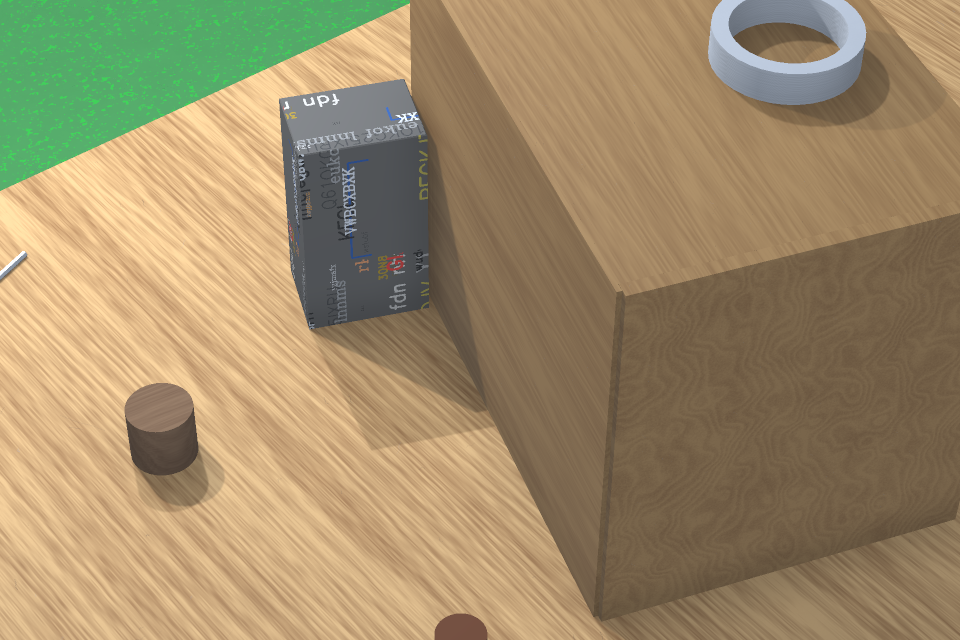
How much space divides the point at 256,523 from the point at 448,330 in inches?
9.03

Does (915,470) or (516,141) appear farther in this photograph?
(915,470)

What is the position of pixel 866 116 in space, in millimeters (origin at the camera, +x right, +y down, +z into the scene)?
(240, -126, 1348)

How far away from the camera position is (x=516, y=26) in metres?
1.412

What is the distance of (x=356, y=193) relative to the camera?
5.080 feet

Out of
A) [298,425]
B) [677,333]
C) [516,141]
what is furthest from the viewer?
[298,425]

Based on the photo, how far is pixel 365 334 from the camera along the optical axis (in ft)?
5.331

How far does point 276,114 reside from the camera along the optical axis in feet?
5.952

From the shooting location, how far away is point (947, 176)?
1.307m

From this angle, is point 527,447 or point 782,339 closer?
point 782,339

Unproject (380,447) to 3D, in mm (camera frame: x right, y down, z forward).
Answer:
(-71, 91, 1542)

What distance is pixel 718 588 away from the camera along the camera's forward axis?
145.2 cm

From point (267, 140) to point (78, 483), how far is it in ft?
1.291

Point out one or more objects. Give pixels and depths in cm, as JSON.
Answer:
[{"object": "cylinder", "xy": [161, 429], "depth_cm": 149.2}]

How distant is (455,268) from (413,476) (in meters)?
0.155

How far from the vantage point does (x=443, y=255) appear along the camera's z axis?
1586mm

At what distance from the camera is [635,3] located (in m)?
1.432

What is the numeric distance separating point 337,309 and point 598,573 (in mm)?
332
